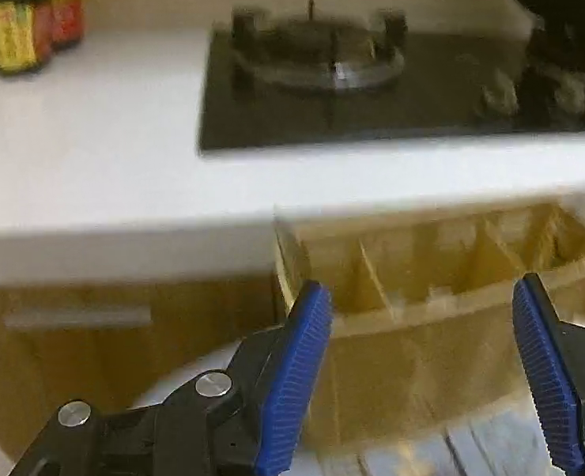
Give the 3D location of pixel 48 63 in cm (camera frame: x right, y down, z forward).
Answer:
(-36.4, -22.5, 60.5)

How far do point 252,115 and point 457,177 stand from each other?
0.20 meters

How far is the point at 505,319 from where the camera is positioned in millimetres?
239

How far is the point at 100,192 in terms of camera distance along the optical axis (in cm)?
35.2

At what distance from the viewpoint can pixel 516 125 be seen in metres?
0.44

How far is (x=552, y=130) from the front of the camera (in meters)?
0.44

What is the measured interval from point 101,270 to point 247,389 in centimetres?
28.7

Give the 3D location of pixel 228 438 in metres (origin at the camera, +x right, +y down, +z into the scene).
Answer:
(-0.012, 0.034, 0.078)

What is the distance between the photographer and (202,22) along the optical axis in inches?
30.47

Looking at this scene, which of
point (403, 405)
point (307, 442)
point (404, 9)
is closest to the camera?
point (403, 405)

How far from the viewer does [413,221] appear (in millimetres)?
277

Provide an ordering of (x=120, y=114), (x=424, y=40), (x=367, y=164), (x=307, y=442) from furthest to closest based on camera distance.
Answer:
1. (x=424, y=40)
2. (x=120, y=114)
3. (x=367, y=164)
4. (x=307, y=442)

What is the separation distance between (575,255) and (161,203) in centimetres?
28.0

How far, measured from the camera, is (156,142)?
0.41m

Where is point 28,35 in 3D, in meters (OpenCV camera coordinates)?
(-0.358, -0.234, 0.523)

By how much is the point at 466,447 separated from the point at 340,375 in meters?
0.13

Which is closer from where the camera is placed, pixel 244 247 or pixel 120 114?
pixel 244 247

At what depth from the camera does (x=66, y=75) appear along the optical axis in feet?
1.84

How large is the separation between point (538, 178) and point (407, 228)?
0.17m

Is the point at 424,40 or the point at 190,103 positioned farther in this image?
the point at 424,40

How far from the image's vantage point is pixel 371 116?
1.482ft

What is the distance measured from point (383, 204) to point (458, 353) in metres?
0.13

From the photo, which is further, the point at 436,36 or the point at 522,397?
the point at 436,36
